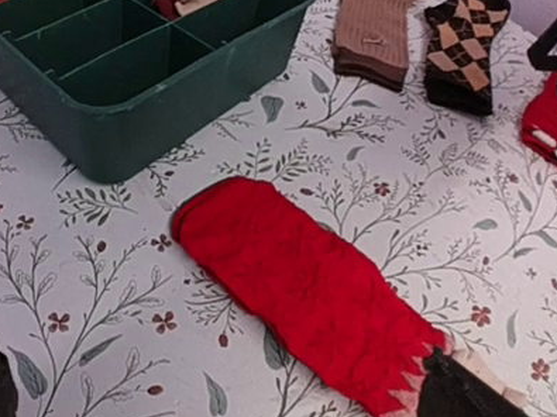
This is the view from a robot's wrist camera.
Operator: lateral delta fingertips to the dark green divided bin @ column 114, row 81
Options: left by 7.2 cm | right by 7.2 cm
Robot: left by 7.2 cm
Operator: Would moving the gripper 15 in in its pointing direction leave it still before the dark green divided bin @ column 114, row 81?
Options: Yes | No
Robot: No
